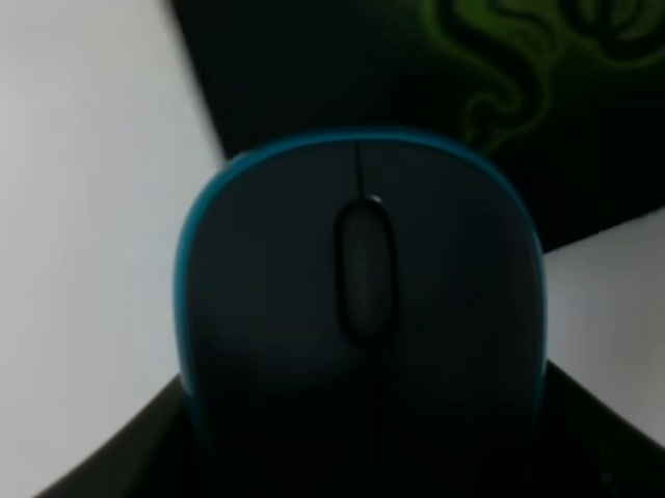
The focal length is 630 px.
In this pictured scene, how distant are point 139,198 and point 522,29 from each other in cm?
13.9

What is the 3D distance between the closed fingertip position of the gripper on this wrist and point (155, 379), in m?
0.13

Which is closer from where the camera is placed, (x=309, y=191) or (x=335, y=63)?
(x=309, y=191)

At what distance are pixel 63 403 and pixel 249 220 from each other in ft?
0.55

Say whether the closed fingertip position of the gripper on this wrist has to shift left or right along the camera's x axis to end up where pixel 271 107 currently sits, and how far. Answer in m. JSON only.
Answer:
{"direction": "left", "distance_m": 0.025}

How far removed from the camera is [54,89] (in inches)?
7.73

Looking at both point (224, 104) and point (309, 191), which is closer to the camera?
point (309, 191)

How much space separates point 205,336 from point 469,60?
5.93 inches

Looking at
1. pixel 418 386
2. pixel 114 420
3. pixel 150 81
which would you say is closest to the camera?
pixel 418 386

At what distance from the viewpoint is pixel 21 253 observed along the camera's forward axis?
21.0 cm

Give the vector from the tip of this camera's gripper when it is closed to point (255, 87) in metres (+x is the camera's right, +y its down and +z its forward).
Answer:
(-0.030, -0.084, 0.080)

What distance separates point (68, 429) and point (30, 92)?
0.12 meters

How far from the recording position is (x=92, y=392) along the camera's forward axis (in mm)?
232

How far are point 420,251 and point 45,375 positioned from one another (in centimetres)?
17.7

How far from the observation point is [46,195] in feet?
0.68

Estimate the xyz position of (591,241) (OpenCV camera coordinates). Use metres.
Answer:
(0.099, -0.005, 0.249)

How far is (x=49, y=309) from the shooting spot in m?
0.22

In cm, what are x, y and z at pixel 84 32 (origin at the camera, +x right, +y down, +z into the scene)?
(-7.7, -6.7, 19.2)

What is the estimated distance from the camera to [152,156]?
208 mm

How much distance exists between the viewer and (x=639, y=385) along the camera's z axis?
0.913 ft

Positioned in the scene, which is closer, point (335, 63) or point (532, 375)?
point (532, 375)

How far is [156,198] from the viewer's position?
0.697 feet

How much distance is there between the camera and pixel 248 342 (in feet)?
0.32

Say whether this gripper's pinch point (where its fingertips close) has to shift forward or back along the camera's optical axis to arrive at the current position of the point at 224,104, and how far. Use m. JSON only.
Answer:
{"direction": "forward", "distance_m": 0.081}

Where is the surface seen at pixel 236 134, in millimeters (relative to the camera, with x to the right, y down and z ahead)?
(-34, -39, 208)

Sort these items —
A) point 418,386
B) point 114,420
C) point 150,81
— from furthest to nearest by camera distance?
point 114,420
point 150,81
point 418,386
